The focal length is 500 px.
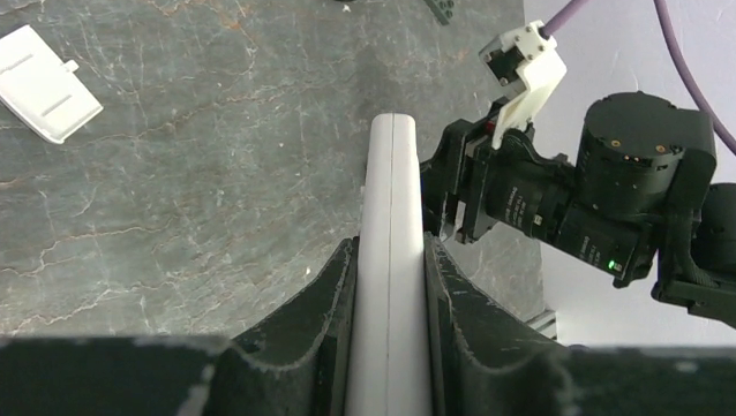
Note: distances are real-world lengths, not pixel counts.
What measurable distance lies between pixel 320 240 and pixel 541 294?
0.547m

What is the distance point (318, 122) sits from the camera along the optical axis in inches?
15.76

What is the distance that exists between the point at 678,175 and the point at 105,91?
31.2cm

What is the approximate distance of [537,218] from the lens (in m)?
0.333

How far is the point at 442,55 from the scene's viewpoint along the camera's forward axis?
580 millimetres

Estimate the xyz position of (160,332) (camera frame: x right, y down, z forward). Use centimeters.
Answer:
(-11.5, 6.9, 28.7)

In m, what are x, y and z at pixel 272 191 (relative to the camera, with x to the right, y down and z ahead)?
(-0.067, -0.012, 0.358)

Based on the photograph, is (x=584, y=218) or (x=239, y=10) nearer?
(x=584, y=218)

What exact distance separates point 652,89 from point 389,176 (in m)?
0.770

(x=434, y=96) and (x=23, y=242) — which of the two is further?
(x=434, y=96)

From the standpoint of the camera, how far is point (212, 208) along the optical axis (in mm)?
317

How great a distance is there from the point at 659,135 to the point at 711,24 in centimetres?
62.6

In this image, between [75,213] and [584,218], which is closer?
[75,213]

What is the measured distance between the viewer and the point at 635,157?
24.6cm

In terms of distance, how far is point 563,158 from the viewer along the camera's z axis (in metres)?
0.364

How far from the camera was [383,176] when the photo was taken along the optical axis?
147mm

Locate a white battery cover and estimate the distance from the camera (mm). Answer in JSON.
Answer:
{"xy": [35, 81], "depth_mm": 240}

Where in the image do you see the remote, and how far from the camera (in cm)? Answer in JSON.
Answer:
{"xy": [393, 197], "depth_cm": 13.8}

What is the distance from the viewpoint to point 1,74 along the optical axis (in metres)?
0.230
